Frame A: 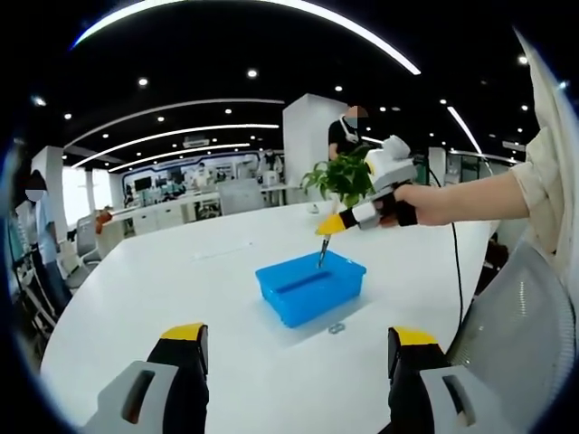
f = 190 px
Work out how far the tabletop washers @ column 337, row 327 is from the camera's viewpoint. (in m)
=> 0.26
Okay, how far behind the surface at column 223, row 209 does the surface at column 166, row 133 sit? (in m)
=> 1.72
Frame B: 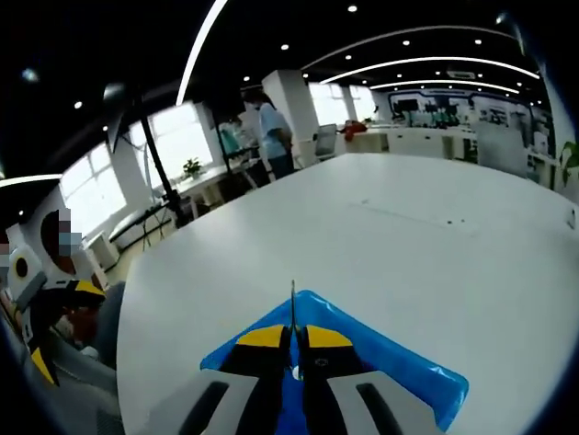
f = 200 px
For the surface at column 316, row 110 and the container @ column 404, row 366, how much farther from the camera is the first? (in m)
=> 4.57
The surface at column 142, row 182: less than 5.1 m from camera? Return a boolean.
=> True
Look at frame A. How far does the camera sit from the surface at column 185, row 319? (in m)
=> 0.27
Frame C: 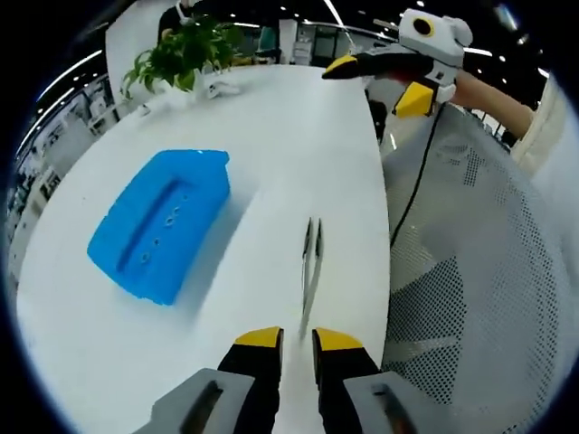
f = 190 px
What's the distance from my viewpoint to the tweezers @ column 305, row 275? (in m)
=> 0.17
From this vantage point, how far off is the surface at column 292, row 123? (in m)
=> 0.34
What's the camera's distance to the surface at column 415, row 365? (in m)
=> 0.13
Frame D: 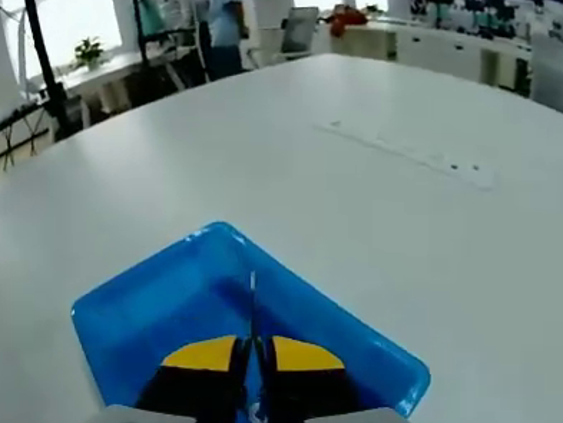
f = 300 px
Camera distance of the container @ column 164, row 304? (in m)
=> 0.19
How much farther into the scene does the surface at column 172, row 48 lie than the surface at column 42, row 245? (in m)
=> 1.68
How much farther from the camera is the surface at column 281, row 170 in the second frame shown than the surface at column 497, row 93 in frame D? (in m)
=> 1.50
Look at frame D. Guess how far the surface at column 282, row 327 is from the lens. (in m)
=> 0.19
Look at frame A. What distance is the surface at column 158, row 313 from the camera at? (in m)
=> 0.27
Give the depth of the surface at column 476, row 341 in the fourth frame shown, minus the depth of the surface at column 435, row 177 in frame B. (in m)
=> -0.29
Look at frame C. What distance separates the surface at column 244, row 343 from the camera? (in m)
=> 0.08
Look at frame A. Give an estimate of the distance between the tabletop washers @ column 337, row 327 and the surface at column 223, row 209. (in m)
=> 1.59
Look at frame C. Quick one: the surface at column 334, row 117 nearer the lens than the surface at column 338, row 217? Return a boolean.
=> False
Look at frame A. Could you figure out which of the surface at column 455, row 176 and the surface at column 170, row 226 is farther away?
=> surface at column 455, row 176
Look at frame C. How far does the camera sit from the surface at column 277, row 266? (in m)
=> 0.18
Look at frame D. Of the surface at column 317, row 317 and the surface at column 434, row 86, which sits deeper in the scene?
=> surface at column 434, row 86
